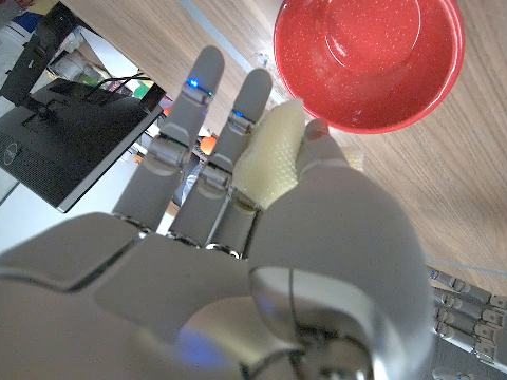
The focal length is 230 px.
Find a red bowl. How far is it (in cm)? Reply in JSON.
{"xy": [367, 57], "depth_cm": 25.0}
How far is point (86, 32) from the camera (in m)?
0.790
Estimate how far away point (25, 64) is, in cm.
55.4
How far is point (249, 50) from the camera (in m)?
0.320
